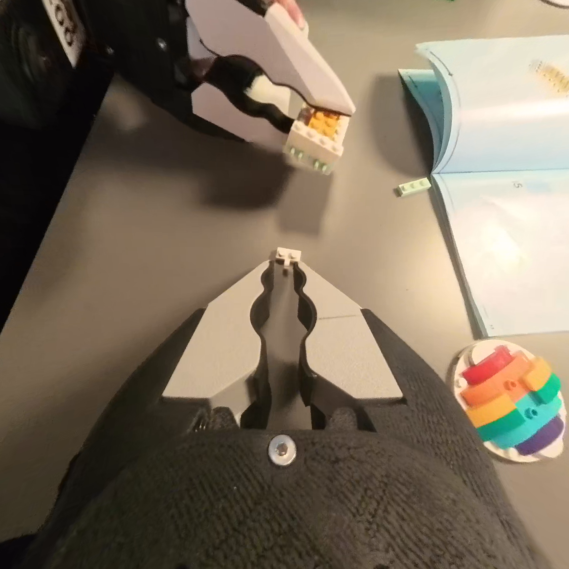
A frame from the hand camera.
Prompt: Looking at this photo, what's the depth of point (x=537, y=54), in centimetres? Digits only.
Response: 18.1

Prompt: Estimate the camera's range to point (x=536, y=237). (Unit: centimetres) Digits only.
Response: 17.2

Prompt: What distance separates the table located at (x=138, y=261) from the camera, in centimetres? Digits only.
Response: 15.6

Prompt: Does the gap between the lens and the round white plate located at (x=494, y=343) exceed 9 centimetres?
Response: Yes

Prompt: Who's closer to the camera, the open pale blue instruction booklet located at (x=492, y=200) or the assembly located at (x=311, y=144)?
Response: assembly

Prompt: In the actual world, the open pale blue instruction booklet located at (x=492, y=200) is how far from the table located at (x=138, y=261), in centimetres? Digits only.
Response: 25.7

